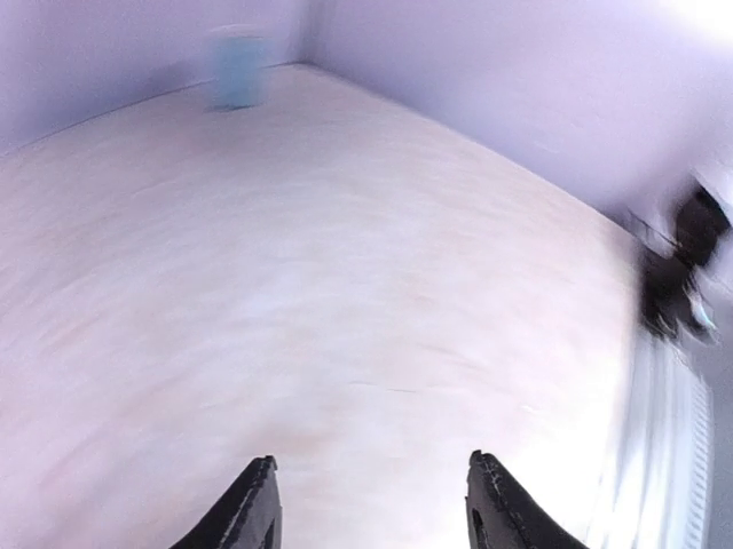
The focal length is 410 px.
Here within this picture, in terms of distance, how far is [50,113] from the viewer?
400mm

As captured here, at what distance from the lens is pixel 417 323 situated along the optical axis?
31.8cm

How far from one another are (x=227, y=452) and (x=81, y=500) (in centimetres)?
9.6

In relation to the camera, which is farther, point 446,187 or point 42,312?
point 446,187

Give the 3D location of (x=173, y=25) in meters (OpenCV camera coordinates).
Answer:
(-0.299, -0.384, 0.491)

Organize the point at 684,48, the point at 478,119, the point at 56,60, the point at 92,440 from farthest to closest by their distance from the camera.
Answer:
the point at 478,119, the point at 684,48, the point at 56,60, the point at 92,440

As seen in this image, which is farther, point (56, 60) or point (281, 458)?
point (56, 60)

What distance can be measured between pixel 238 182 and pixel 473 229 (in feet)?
0.84

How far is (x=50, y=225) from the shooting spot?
0.965 ft

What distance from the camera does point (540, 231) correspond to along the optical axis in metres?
0.47

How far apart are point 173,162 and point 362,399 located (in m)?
0.33

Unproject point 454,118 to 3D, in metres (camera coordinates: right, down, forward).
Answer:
(0.162, -0.294, 0.709)

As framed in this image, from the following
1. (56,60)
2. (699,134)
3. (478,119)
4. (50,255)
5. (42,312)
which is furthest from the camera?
(478,119)

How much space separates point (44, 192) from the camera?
0.32 m

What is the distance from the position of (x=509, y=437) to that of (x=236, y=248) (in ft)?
0.86

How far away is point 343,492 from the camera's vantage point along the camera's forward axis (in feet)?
0.69

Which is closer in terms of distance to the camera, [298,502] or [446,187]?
[298,502]

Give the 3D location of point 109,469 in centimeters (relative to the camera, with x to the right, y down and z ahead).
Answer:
(-14.9, 11.2, 18.1)

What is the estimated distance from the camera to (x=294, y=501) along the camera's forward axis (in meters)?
0.20

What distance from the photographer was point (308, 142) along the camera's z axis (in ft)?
1.61

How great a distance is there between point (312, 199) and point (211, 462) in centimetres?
27.4

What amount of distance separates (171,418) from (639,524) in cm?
34.1

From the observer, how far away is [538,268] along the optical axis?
0.41m
